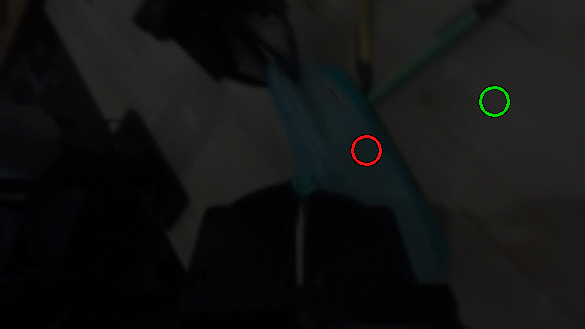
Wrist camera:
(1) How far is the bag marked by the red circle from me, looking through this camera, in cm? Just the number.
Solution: 27.4
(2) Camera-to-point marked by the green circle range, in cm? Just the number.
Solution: 27.5
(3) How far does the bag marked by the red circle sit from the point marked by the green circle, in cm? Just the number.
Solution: 11.3
